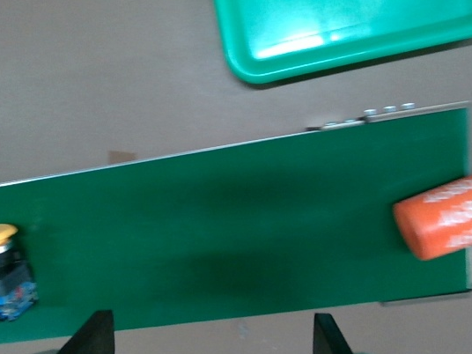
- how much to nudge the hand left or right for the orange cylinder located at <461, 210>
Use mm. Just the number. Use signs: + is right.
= 174
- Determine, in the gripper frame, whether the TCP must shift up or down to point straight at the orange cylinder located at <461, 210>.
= up
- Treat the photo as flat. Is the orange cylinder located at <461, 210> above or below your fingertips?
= above
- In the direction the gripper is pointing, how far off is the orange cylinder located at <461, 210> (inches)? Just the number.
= 3
